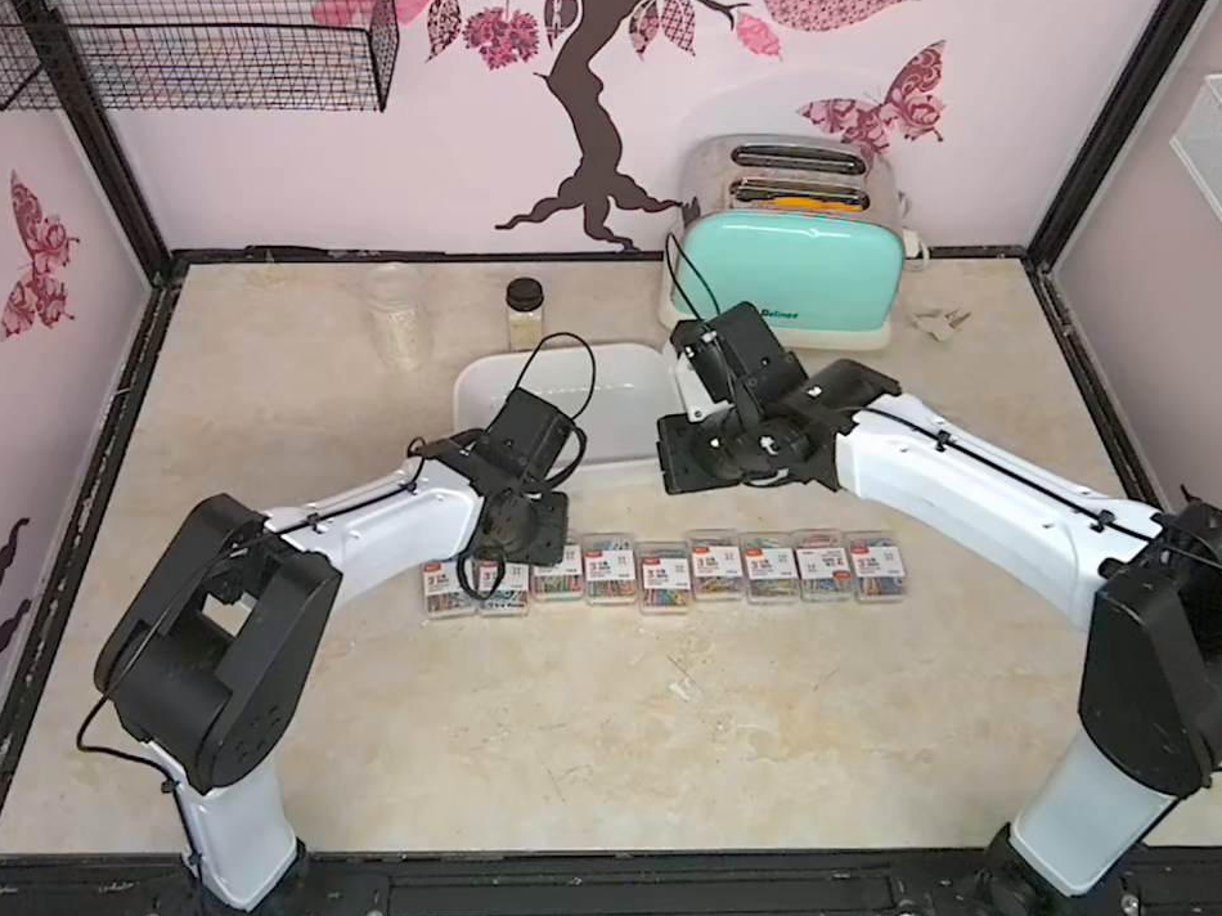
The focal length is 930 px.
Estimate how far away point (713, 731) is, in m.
0.853
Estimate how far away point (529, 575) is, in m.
0.924
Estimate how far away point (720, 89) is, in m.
1.098
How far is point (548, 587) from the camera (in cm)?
92.9
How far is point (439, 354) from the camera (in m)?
1.136
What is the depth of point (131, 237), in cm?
119.9
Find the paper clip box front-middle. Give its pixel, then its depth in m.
(511, 595), 0.918 m
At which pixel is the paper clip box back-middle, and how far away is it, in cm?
(825, 562), 93.2 cm
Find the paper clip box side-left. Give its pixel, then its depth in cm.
(665, 573), 92.1 cm
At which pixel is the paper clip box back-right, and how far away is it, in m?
(771, 558), 0.935 m
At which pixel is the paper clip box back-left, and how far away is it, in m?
(561, 580), 0.930 m
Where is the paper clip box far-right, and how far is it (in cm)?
(717, 555), 93.6 cm
